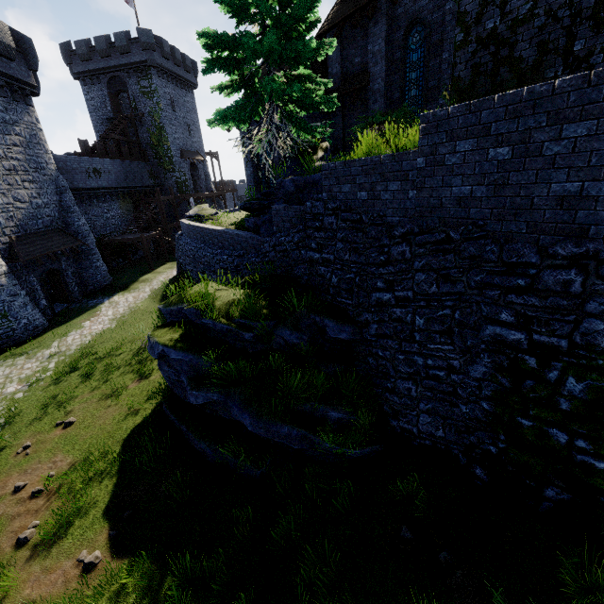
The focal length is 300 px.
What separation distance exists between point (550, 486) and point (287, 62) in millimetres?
12464

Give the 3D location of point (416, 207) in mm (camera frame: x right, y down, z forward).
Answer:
(2380, -1969, 6270)

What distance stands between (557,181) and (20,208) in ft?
84.6

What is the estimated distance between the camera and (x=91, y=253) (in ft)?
78.9

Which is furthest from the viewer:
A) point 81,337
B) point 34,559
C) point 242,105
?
point 81,337

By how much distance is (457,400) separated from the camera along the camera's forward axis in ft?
19.7

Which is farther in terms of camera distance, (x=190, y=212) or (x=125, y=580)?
(x=190, y=212)

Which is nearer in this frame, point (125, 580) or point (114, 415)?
point (125, 580)

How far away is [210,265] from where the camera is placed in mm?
16688

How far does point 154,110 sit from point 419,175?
136 feet

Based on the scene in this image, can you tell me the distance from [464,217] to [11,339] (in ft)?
71.9

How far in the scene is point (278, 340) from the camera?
323 inches

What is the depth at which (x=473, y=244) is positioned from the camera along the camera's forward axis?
18.0ft

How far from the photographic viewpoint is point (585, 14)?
6.68 meters

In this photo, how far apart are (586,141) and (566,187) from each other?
579 millimetres

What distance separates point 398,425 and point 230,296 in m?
5.92

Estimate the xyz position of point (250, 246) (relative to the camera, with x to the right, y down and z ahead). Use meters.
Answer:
(-2.27, -2.44, 13.34)

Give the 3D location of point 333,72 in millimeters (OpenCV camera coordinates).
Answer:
(1688, -12270, 16125)

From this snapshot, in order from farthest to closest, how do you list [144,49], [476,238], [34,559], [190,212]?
1. [144,49]
2. [190,212]
3. [34,559]
4. [476,238]

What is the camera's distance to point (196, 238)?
1961cm

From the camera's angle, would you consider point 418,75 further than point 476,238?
Yes

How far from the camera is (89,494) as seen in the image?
25.3 feet

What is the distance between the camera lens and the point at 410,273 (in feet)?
21.8
